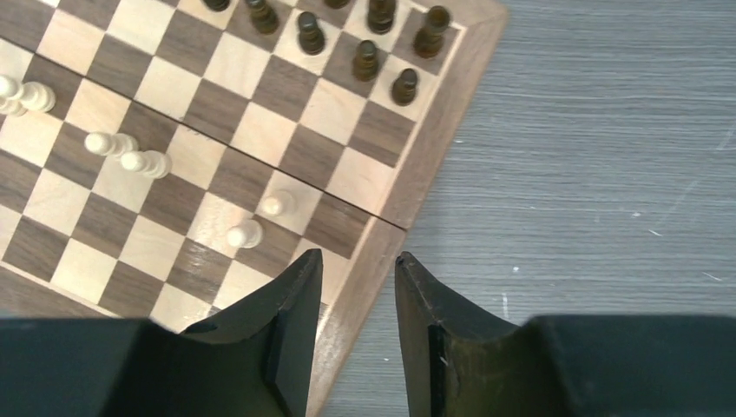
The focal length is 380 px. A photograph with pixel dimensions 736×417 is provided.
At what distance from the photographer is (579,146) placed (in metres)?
0.243

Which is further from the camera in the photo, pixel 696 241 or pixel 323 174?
pixel 696 241

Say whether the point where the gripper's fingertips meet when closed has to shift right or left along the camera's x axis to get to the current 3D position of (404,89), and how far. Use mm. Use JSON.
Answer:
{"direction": "right", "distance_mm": 24}

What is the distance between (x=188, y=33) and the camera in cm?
21.4

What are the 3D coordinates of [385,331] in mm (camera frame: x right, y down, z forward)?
(15, 77, 246)

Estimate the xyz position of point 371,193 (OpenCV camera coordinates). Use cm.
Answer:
(0.5, -1.1, 21.8)

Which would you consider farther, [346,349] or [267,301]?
[346,349]

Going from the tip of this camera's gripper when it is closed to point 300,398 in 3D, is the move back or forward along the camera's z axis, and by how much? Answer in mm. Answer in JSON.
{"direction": "back", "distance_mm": 52}

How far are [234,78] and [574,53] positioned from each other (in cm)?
21.4

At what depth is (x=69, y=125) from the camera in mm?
215

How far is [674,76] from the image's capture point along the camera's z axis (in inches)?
9.56

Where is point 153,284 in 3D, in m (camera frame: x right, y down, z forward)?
(-0.123, 0.042, 0.219)

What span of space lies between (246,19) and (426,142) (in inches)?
4.96

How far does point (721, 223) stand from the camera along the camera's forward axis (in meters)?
0.246

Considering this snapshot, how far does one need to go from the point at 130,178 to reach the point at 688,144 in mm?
351

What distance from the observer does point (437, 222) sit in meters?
0.244

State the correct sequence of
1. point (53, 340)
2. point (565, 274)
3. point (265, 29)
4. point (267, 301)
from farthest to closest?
point (565, 274), point (265, 29), point (267, 301), point (53, 340)

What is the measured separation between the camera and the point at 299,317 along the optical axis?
93 mm

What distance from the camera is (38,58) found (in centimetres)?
21.4

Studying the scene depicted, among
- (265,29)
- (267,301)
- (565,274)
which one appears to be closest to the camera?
(267,301)

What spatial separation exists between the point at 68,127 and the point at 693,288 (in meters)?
0.404

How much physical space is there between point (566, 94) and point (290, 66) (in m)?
0.176

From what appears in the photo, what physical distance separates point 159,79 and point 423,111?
154 mm

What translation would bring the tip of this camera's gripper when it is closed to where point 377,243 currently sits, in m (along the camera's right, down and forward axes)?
(0.011, 0.000, 0.069)

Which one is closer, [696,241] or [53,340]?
[53,340]

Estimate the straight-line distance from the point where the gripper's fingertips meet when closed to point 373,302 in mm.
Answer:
79

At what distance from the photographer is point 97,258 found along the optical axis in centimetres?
21.8
